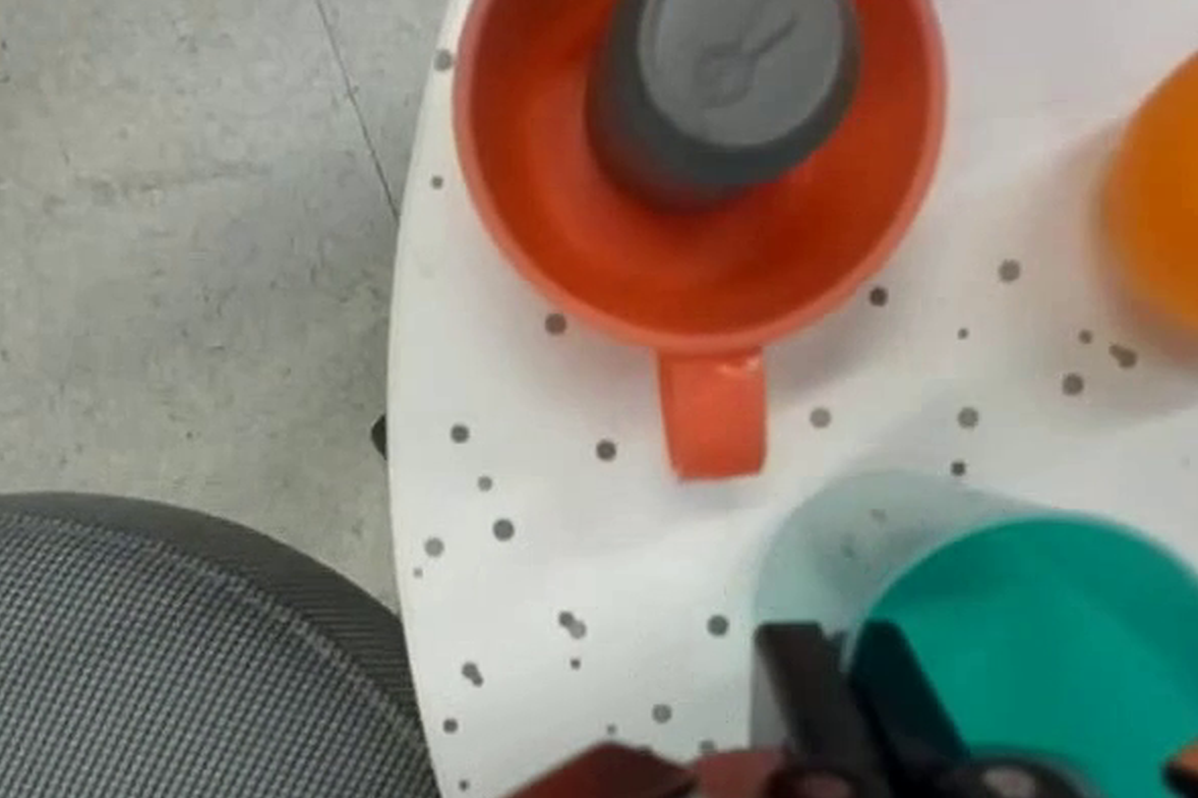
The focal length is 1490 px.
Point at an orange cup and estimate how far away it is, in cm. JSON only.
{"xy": [708, 279], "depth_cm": 20.7}
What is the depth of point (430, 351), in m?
0.22
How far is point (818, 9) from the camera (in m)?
0.16
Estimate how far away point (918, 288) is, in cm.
22.0
